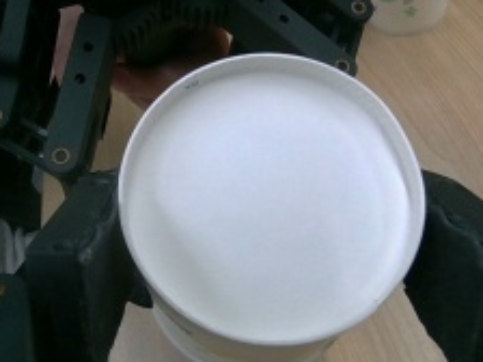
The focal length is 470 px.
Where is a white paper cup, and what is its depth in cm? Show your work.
Position in the image: (272, 182)
Endpoints: (215, 62), (327, 342)
Apparent size = sqrt((327 - 215)**2 + (342 - 62)**2) = 302 px
Actual size ~ 5.6 cm
Depth = focal length * actual size / apparent size = 470 * 5.6 / 302 = 8.7 cm
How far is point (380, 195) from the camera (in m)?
0.09
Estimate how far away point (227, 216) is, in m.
0.09
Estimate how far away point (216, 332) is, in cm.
7.7
